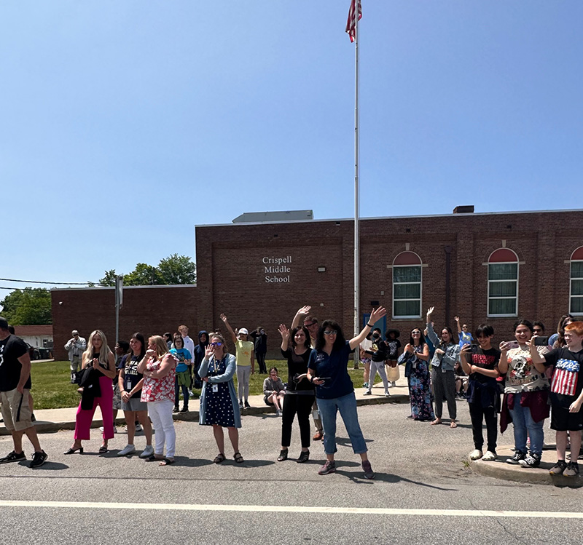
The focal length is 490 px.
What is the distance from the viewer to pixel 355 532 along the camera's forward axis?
4.14 m

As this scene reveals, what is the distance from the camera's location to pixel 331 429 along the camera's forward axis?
6.08 m

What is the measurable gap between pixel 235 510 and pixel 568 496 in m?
3.44

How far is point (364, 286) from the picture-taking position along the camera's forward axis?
86.1ft

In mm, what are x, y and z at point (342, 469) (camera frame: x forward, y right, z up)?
(6156, 651, -2502)

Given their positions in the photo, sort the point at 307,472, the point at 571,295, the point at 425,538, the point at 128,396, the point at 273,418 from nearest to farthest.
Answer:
1. the point at 425,538
2. the point at 307,472
3. the point at 128,396
4. the point at 273,418
5. the point at 571,295

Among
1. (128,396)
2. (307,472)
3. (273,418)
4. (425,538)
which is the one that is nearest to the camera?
(425,538)

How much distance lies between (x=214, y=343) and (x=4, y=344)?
2.83 m

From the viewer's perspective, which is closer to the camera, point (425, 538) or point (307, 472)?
point (425, 538)

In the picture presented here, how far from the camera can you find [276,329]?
88.2 feet

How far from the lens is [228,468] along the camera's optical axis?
6.30 metres

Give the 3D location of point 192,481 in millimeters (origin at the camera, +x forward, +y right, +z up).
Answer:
(5766, -1180, -2482)

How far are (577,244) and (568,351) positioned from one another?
2295 cm

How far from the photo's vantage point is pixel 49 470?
6.39 meters

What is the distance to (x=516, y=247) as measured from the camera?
1005 inches

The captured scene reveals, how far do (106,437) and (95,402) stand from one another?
0.56 meters

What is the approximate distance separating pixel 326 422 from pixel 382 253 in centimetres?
2083

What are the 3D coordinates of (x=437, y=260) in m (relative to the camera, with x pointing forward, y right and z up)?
(25.94, 7.80, 0.66)

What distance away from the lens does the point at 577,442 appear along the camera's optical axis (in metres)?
5.38

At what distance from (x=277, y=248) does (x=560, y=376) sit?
2201 cm

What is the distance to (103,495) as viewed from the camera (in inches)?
207

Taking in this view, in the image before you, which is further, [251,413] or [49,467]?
[251,413]
